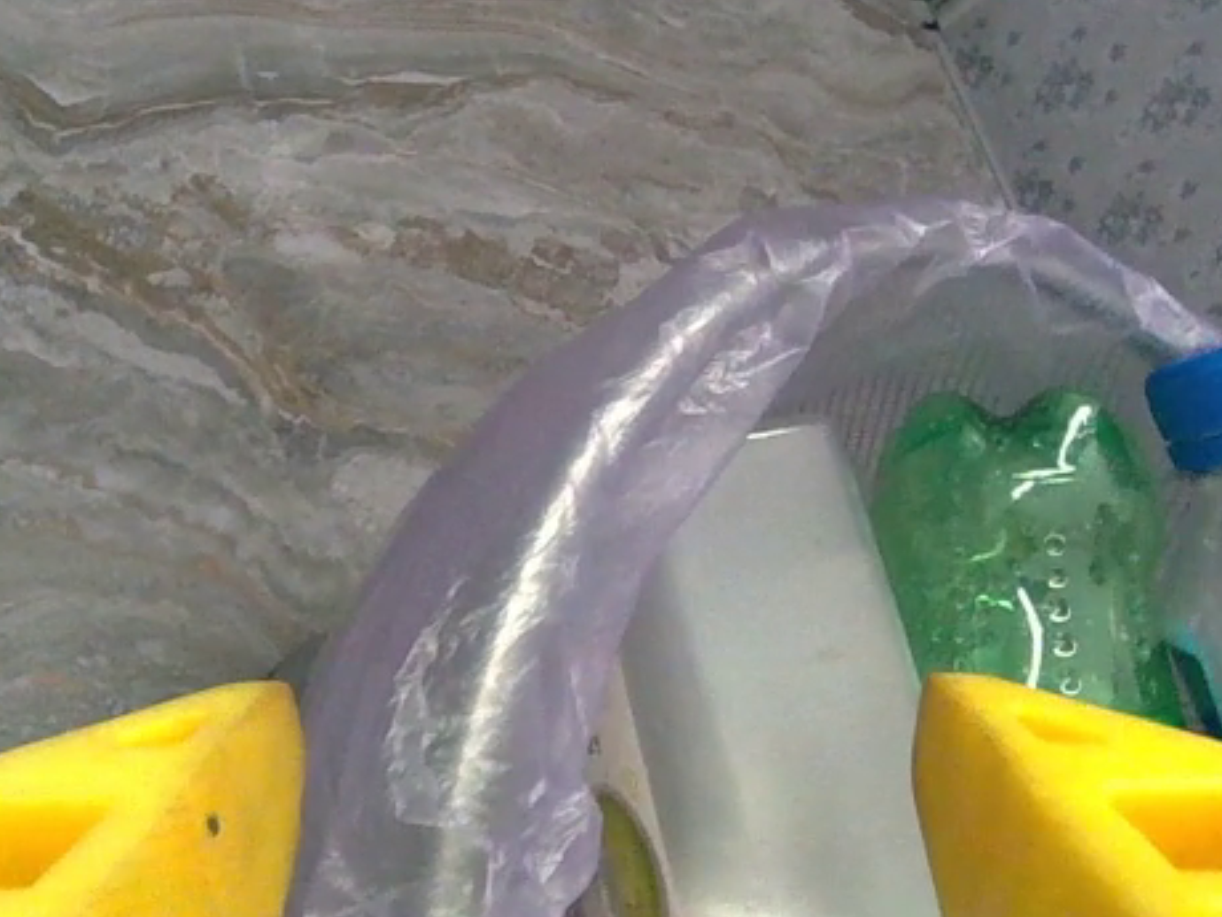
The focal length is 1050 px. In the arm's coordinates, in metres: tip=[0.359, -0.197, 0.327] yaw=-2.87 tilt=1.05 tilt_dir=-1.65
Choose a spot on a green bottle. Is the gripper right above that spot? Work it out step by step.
Green bottle: pixel (1021, 535)
Spot straight below the gripper: (483, 766)
Gap right in the image ~ 0.133 m
Gap up in the image ~ 0.055 m
Image right, in the arm's axes = (cos(yaw), sin(yaw)) = (cos(-2.87), sin(-2.87)) = (-0.963, -0.268)
Image up, in the arm's axes = (-sin(yaw), cos(yaw)) = (0.268, -0.963)
Move = gap right * image right + gap up * image up = 0.133 * (-0.963, -0.268) + 0.055 * (0.268, -0.963) = (-0.113, -0.089) m
Goal = tip + move = (0.359, -0.197) + (-0.113, -0.089) = (0.246, -0.286) m
Distance to move = sqrt((-0.113)**2 + (-0.089)**2) = 0.144 m
Lined up (within 0.02 m)? 0.144 >= 0.02, so no
